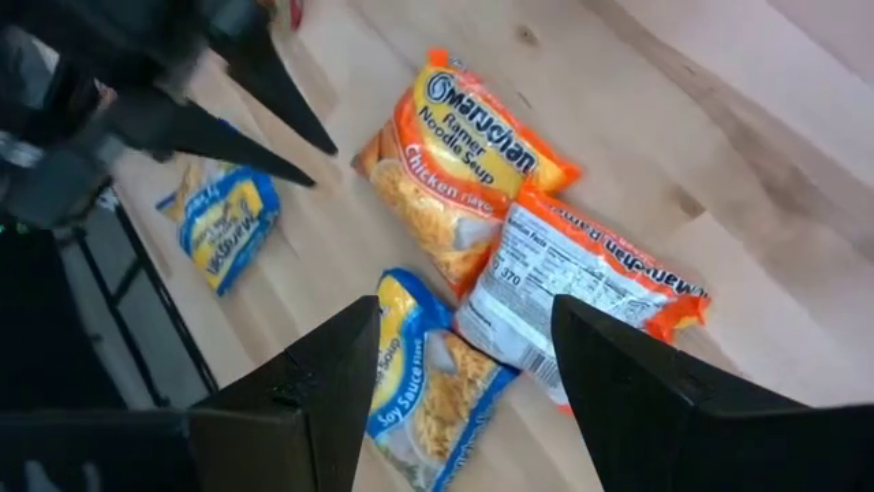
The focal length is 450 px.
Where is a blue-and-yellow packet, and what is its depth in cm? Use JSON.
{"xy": [223, 205], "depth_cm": 40.0}
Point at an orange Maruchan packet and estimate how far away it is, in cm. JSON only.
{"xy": [447, 161], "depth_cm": 28.5}
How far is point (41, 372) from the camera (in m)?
2.26
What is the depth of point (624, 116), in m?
0.26
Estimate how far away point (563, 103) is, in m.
0.28
